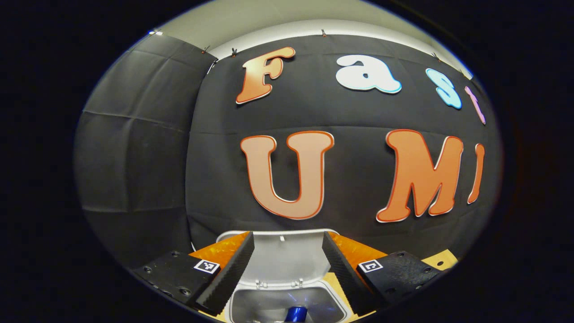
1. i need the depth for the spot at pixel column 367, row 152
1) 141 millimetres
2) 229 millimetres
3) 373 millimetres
3)
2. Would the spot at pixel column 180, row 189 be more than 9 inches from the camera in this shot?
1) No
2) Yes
2)
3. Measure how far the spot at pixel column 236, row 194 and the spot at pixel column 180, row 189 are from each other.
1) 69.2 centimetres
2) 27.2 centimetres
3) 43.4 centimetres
2)
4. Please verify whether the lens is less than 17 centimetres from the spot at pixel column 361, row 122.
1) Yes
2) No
2)
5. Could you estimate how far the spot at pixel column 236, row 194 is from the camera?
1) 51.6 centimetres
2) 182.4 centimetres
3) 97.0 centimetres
1)
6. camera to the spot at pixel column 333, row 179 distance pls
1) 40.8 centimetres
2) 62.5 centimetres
1)
